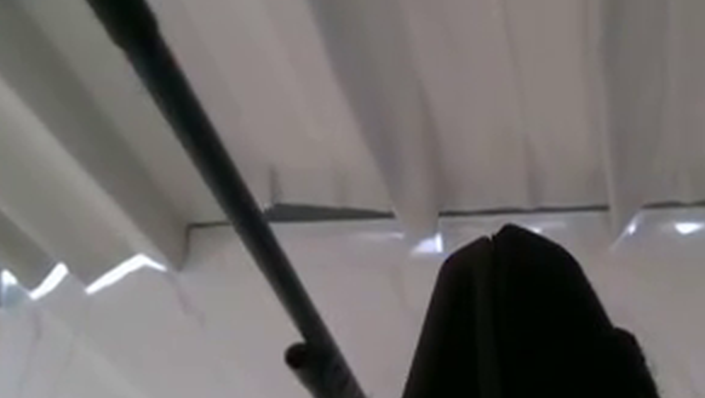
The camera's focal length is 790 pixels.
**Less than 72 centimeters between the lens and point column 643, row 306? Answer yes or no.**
no

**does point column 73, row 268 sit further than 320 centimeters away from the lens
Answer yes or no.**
no

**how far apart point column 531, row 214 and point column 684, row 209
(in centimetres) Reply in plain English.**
Point column 531, row 214 and point column 684, row 209 sit about 30 centimeters from each other.

